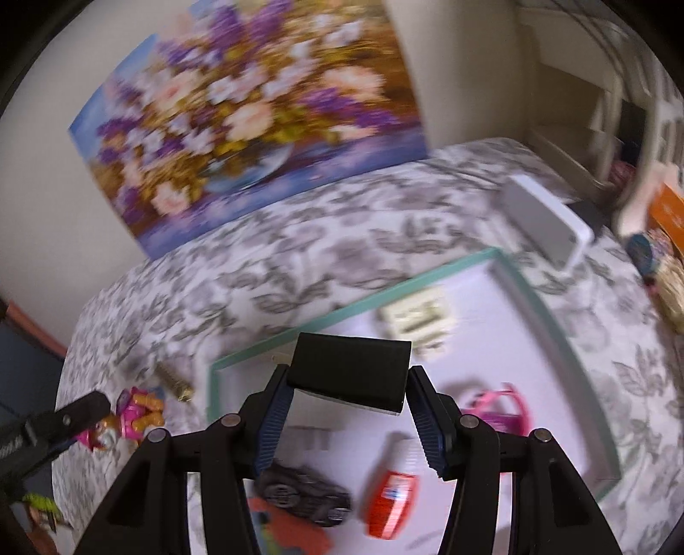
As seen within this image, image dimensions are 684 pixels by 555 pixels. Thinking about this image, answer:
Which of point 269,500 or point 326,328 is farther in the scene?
point 326,328

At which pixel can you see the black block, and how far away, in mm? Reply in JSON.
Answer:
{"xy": [350, 373], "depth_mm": 100}

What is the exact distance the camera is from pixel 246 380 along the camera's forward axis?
9.13 inches

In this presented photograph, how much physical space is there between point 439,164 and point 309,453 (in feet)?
1.288

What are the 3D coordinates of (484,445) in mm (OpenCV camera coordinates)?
(40, 42, 60)

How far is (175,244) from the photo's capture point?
43.2 centimetres

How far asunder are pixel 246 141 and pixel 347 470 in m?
0.418

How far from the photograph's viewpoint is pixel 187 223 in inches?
15.91

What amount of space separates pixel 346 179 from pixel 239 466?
1.270 feet

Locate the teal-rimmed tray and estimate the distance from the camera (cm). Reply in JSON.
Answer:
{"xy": [528, 299], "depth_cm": 17.8}

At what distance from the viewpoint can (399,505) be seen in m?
0.128

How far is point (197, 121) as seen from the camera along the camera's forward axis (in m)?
0.277

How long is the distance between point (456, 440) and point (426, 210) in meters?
0.269

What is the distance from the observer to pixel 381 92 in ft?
0.901

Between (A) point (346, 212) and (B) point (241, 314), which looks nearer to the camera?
(B) point (241, 314)

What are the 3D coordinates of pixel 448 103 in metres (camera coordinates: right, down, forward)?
(0.172, -0.334, 0.326)

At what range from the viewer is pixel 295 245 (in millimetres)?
316

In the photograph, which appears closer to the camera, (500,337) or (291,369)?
(291,369)

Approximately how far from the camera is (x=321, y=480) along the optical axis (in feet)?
0.522
